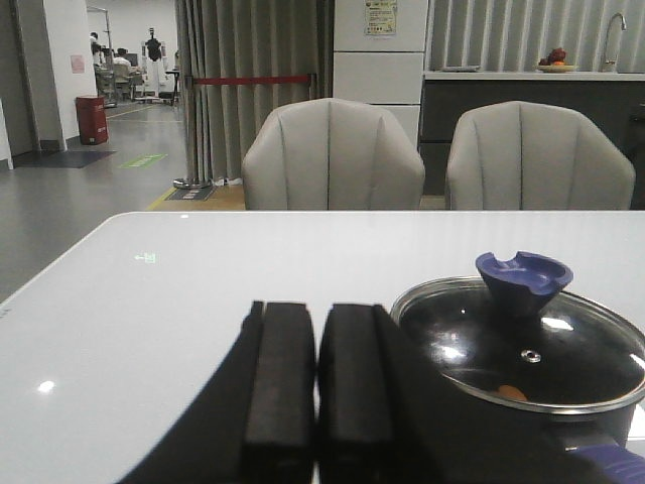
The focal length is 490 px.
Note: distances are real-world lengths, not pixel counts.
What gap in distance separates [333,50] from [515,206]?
82.13 inches

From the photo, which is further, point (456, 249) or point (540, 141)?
point (540, 141)

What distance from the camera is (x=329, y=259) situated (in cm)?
70.5

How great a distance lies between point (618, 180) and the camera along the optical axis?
1251 mm

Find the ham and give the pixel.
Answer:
(513,391)

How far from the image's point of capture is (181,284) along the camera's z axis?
0.63 m

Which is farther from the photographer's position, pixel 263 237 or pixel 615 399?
pixel 263 237

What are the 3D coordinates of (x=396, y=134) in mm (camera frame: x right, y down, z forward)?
(197, -229, 1332)

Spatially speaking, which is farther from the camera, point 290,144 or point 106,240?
point 290,144

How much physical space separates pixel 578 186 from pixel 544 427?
1.19m

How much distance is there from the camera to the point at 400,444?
0.08 metres

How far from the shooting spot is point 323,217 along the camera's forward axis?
2.935 ft

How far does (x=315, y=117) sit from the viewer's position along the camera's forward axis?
137.4 centimetres

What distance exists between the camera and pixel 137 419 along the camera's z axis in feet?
1.30

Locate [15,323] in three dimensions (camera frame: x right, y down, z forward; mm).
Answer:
(-325, 109, 527)

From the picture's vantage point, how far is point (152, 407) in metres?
0.41

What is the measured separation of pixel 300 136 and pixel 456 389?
1303mm

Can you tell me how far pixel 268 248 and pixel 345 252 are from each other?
0.12m
